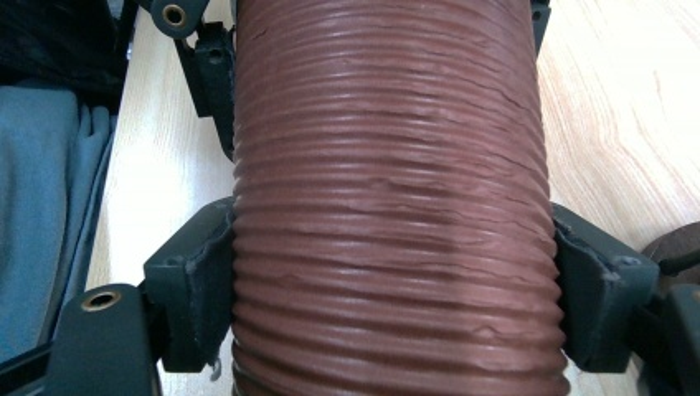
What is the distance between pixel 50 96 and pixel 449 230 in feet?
0.996

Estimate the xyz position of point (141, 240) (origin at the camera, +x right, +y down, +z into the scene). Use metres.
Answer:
(-0.112, 0.023, 0.193)

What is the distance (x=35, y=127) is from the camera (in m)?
0.198

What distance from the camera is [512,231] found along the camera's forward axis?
6.4 cm

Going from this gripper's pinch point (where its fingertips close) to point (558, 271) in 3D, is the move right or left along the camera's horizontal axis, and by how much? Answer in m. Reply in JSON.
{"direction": "right", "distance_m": 0.036}

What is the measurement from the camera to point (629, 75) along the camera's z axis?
0.233 m

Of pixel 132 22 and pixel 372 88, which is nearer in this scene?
pixel 372 88

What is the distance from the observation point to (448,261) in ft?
0.190

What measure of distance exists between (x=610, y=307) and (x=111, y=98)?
32.9 centimetres

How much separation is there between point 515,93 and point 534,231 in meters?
0.028

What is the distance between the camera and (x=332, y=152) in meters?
0.062

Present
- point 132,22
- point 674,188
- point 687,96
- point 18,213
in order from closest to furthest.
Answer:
point 18,213, point 674,188, point 687,96, point 132,22

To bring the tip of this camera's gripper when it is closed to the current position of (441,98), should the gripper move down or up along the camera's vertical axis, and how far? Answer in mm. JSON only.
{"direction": "up", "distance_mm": 24}

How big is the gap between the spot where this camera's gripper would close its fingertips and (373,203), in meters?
0.054

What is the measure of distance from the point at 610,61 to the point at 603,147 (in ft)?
0.239

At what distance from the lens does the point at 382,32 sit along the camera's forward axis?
0.064 metres

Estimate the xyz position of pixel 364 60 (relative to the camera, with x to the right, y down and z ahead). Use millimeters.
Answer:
(3, -24, 64)

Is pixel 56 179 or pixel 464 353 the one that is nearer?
pixel 464 353

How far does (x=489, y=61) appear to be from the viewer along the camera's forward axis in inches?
2.69

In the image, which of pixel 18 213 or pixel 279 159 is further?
pixel 18 213

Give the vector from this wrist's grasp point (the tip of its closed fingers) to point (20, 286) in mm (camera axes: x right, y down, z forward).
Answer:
(-154, 33, 45)

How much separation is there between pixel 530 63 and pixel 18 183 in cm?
22.2

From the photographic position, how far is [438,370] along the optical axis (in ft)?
0.177

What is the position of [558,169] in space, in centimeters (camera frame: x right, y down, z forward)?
(12.0, -1.6, 20.4)

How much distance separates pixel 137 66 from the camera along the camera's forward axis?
0.251 m

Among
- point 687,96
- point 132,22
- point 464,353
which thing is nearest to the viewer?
point 464,353
